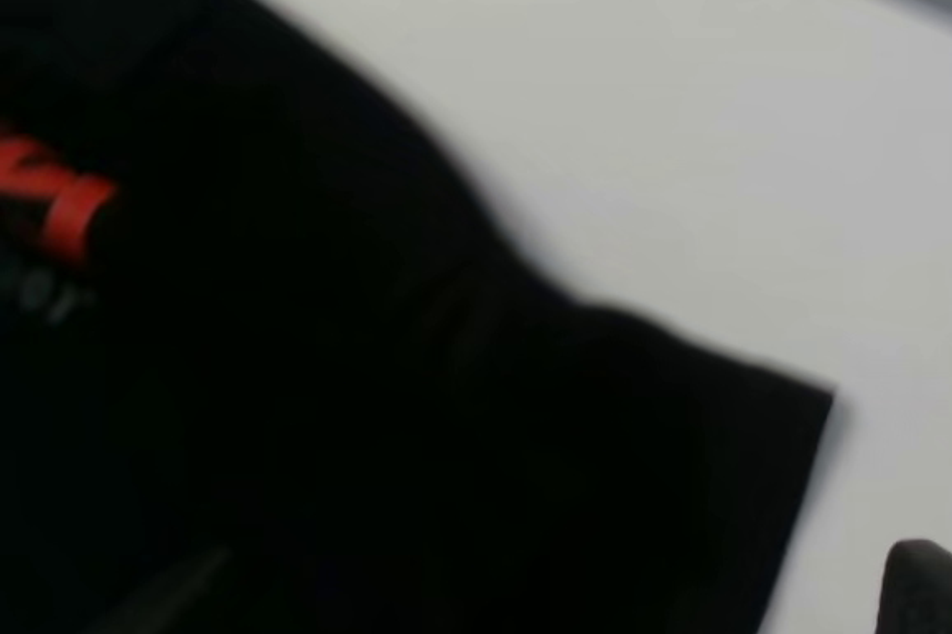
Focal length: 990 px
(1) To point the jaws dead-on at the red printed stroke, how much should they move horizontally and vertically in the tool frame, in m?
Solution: 0.13 to the left; 0.01 up
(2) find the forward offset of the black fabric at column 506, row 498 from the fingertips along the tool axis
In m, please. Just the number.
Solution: 0.10
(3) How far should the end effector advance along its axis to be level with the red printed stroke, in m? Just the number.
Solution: 0.15
